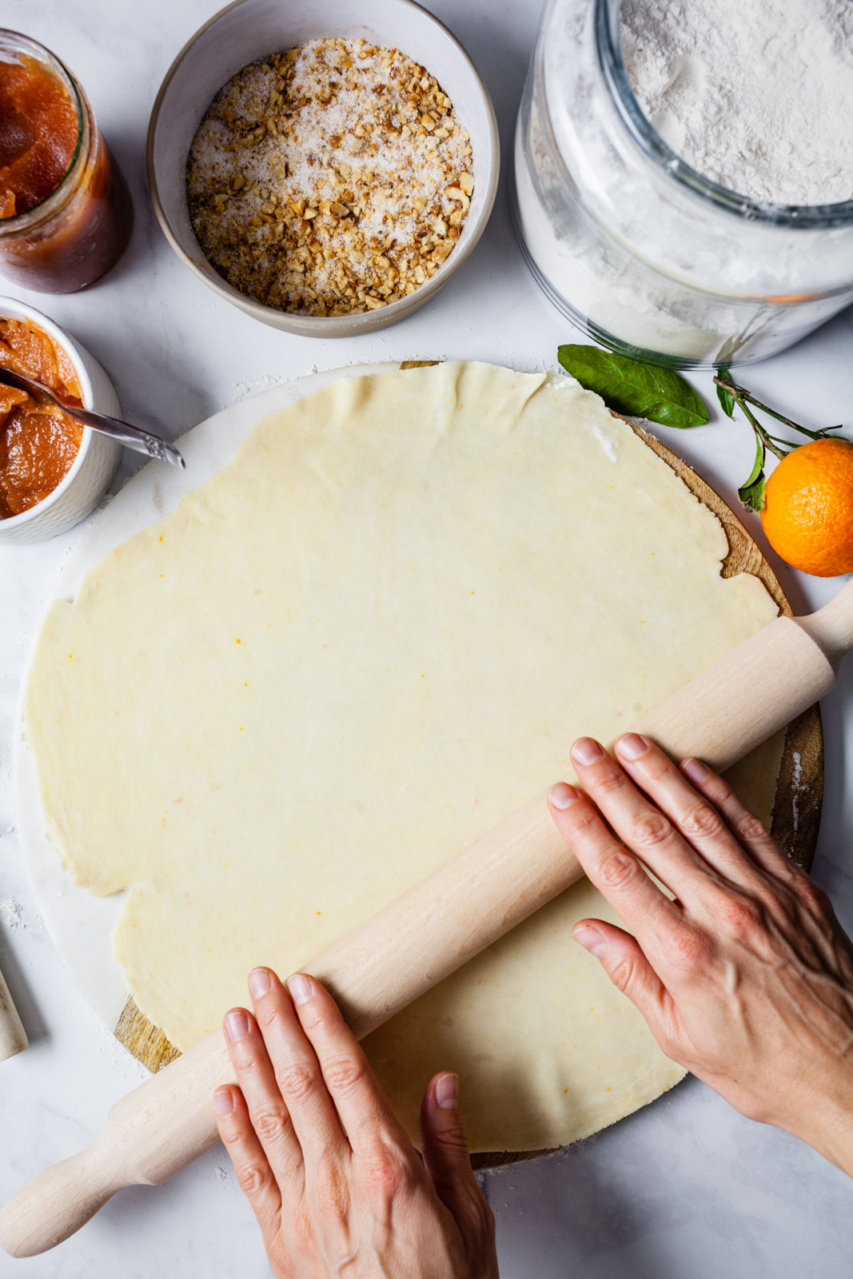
teleop here, will the chopped walnut in bowl at (x=330, y=179) fit between the pads at 0.08 m open?
no

Looking at this picture, how long is the green leaf at (x=635, y=387)? Measure in m. Just the number.
0.073

Could you tell me whether the rolled dough would fit into a gap 0.47 m wide?
yes

the citrus stem with leaves broader than 0.016 m
yes

What is the true 3D distance from the rolled dough at (x=385, y=714) to the chopped walnut in bowl at (x=330, y=179)? Measure in m. Just the number.
0.231

Give the 3D distance separating the citrus stem with leaves at (x=761, y=435) and the spoon handle at (x=128, y=435). Measure in m. Just the number.
0.273

